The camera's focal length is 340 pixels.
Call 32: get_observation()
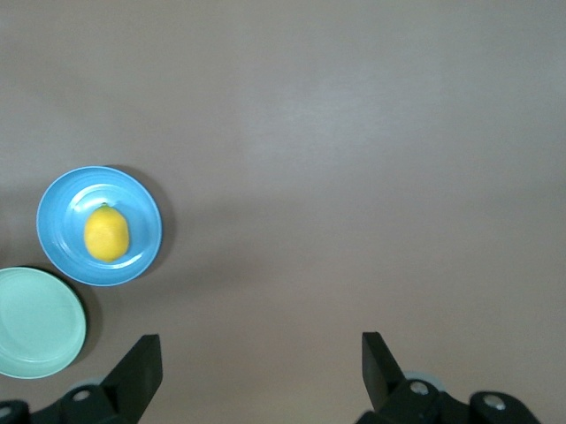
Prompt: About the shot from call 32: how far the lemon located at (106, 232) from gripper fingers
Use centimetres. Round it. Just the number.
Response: 43

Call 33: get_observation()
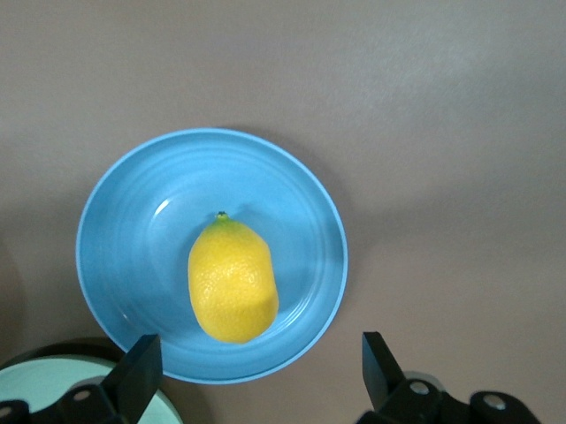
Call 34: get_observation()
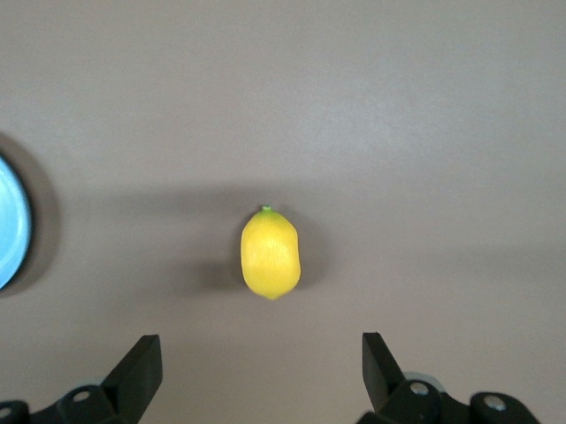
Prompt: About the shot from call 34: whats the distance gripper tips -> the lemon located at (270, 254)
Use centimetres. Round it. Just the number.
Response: 14

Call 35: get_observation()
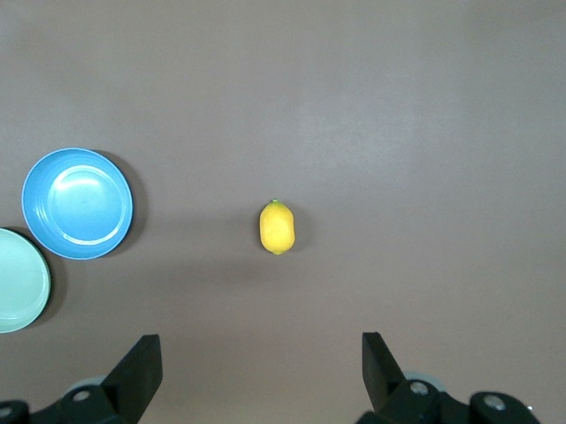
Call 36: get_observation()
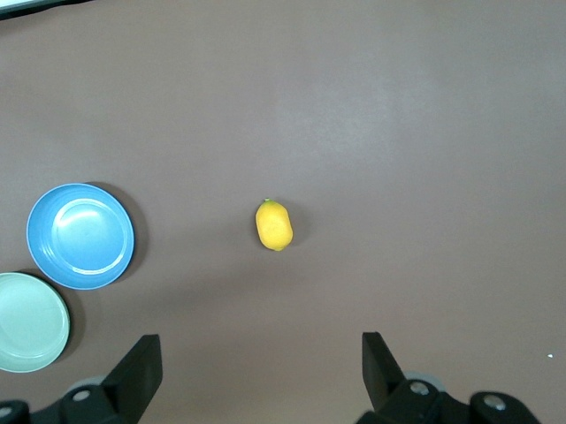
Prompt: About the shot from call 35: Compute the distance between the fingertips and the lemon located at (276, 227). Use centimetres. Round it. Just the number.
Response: 38

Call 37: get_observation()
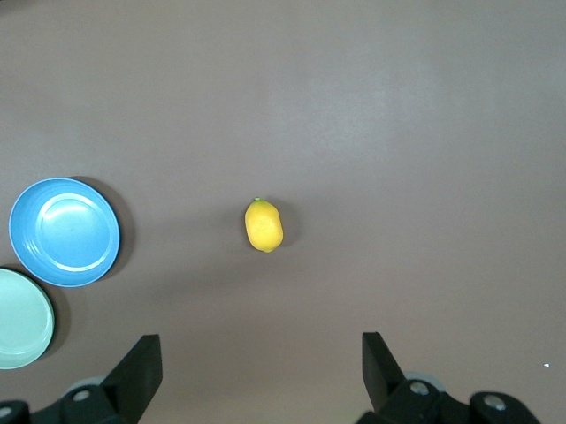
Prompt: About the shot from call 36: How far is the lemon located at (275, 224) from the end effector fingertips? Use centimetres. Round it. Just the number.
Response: 40

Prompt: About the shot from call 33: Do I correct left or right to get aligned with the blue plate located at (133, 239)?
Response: left

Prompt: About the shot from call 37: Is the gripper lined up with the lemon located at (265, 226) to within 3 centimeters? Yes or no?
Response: Yes

